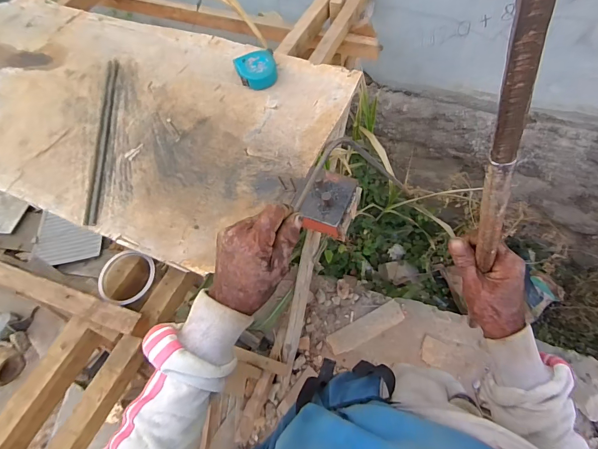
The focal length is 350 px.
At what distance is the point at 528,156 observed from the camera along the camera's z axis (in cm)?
133.6

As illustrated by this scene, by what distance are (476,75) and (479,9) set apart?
0.256 metres

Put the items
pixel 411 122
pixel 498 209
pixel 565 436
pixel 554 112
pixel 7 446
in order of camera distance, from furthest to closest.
1. pixel 411 122
2. pixel 554 112
3. pixel 7 446
4. pixel 565 436
5. pixel 498 209

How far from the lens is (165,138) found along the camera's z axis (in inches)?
27.81

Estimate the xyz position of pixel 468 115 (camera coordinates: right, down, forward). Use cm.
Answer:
(71.0, -45.6, 135.9)

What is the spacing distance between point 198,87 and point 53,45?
0.436m

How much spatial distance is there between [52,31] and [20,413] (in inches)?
34.81

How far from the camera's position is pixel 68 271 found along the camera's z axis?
5.308 ft

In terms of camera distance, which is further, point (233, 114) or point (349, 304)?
point (349, 304)

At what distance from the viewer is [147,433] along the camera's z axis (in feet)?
1.172

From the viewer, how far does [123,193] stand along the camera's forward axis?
2.171ft

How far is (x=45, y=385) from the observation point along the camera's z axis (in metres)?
0.595

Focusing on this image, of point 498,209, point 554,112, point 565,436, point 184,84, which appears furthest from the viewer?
point 554,112

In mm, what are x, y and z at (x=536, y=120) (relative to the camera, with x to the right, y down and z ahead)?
(936, -410, 1254)

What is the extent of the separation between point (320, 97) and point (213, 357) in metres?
0.530

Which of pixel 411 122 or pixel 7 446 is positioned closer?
pixel 7 446

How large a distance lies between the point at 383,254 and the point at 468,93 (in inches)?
42.03

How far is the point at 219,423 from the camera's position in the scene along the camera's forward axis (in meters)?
1.314

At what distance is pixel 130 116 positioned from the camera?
744 millimetres

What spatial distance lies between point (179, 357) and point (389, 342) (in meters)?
1.210

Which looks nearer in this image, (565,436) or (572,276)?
(565,436)

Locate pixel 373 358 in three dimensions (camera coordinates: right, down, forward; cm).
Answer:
(30.6, 53.2, 139.9)

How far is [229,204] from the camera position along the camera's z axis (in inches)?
24.42
